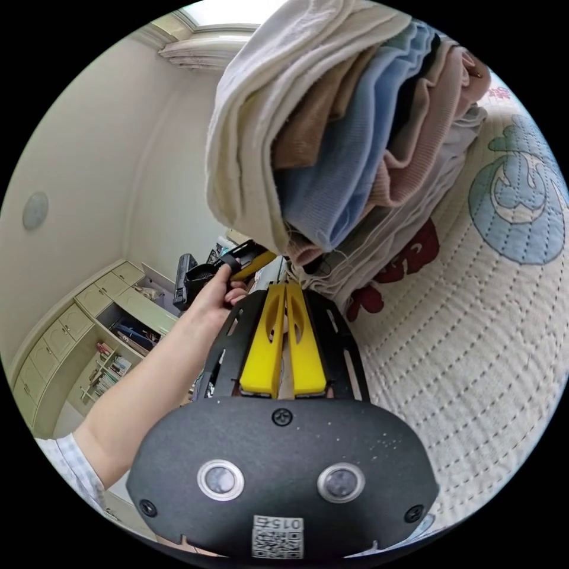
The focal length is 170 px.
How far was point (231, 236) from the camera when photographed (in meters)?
2.335

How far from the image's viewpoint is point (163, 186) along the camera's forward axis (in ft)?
6.469
